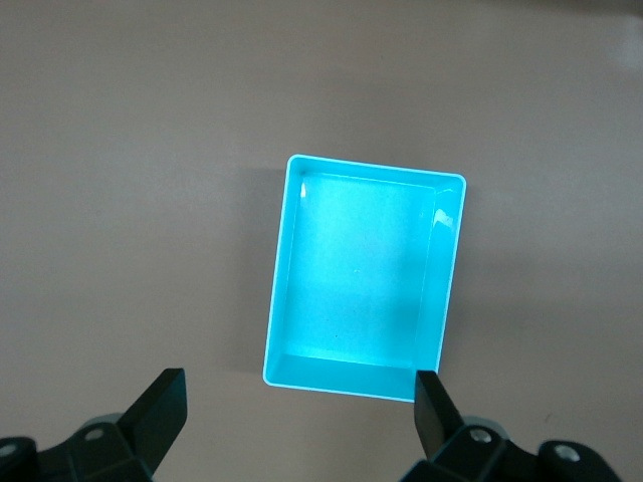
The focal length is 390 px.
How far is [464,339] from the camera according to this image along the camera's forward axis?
640 millimetres

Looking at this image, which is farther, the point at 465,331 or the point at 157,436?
the point at 465,331

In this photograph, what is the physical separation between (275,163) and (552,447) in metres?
0.569

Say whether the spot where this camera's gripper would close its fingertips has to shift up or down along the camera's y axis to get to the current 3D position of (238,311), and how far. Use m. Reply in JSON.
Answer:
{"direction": "down", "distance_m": 0.047}

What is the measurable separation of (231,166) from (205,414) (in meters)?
0.414

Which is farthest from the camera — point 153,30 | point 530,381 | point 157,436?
point 530,381

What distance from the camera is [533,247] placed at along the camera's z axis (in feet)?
2.065

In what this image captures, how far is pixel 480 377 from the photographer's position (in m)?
0.645

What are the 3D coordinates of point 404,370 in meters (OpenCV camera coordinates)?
(0.131, 0.205, 0.637)

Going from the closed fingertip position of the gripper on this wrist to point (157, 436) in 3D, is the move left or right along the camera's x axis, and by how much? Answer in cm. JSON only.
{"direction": "left", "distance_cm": 4.5}

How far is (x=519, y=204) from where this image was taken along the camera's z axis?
625mm

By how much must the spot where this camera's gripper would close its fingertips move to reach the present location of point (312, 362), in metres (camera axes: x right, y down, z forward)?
(-0.009, 0.126, 0.464)

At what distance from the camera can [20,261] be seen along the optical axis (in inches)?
24.83

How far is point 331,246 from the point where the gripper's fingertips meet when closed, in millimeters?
471

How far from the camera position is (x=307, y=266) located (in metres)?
0.633

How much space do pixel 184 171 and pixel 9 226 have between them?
0.985 feet

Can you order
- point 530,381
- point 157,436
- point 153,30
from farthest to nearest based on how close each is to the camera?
point 530,381, point 153,30, point 157,436

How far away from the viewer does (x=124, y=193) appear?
62.4 centimetres

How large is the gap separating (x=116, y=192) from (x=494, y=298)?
2.095 ft

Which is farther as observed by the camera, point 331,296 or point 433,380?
point 331,296

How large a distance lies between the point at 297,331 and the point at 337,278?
0.110 meters

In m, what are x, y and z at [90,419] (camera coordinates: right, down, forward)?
(-0.394, 0.293, 0.650)

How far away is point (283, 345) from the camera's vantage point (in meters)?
0.642

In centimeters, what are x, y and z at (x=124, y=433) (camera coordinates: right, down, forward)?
(-6.0, 5.6, 11.5)

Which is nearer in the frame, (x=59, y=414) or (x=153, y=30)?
(x=153, y=30)

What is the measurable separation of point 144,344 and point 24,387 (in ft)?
0.705

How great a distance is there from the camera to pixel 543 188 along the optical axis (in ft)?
2.044
